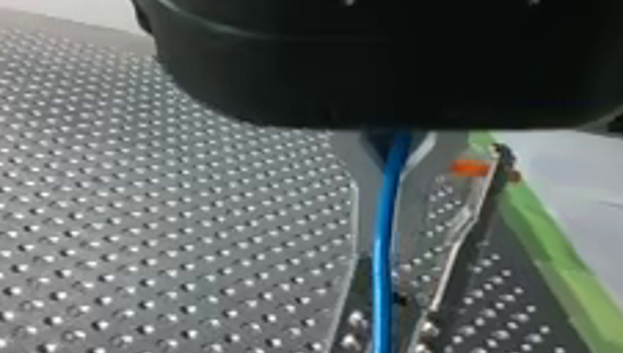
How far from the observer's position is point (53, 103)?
605 millimetres

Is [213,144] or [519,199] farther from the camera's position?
[519,199]

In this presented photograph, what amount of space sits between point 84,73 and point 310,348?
372 mm

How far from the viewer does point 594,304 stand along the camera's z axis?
510mm

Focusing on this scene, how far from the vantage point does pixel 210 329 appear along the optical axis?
394 mm

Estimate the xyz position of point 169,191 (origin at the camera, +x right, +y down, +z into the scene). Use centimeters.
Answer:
(-8.8, 0.9, 52.1)

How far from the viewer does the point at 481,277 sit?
50.9 centimetres

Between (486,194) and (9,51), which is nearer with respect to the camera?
(486,194)

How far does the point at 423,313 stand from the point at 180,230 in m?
0.29

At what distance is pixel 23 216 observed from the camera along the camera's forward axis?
1.479ft

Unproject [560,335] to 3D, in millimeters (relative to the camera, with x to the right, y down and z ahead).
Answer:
(140, 89, 467)

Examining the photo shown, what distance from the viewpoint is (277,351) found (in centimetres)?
39.0

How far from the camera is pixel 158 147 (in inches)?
22.66

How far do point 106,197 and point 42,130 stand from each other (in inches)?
3.78

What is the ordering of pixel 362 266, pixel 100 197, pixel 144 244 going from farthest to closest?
pixel 100 197 > pixel 144 244 > pixel 362 266

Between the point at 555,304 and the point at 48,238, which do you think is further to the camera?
the point at 555,304

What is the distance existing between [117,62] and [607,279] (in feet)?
1.43

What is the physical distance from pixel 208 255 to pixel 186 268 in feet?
0.06

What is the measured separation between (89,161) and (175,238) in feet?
0.34

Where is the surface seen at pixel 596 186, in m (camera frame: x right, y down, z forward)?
(0.252, 0.009, 0.737)

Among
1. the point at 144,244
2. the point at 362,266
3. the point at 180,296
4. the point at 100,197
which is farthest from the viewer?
the point at 100,197

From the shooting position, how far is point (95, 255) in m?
0.43

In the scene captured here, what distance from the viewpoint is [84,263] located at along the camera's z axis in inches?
16.68
